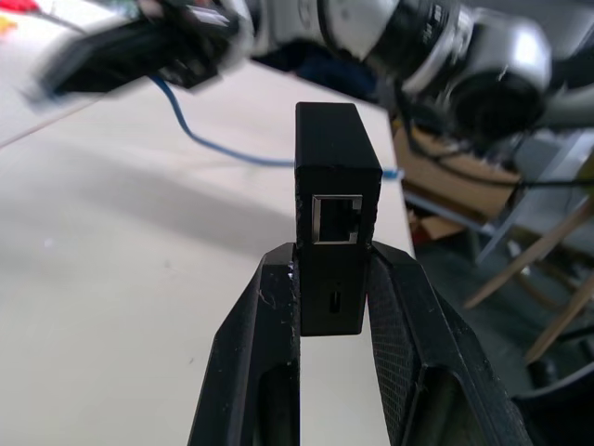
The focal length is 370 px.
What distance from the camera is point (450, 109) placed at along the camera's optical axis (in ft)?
0.856

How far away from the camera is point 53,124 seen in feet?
1.097

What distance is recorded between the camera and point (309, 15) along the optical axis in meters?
0.246

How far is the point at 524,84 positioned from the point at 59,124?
1.259ft

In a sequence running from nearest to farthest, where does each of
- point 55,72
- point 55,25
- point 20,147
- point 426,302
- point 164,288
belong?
point 426,302, point 55,72, point 164,288, point 20,147, point 55,25

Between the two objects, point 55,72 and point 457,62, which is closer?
point 55,72

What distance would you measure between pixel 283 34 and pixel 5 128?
25.0 cm

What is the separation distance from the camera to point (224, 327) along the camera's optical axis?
6.8 cm

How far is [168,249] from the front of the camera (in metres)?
0.267

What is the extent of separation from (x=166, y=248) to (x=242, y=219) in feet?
0.246

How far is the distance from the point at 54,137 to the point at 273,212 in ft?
0.674

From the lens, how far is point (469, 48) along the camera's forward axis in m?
0.242

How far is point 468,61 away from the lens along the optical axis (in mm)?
242

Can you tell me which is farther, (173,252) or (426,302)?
(173,252)

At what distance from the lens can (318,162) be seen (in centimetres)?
8.6

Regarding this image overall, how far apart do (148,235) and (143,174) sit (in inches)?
3.12

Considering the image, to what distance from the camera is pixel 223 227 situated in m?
0.305

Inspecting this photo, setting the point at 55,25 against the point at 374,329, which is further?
the point at 55,25

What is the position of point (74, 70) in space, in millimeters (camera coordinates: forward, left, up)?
(186, 115, 81)

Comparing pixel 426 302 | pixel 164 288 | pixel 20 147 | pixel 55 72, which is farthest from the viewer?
pixel 20 147

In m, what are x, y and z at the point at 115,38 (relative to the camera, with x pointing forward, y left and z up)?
(0.193, 0.097, 0.101)

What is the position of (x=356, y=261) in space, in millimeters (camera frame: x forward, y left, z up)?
(94, -15, -9)

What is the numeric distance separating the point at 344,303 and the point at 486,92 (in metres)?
0.215
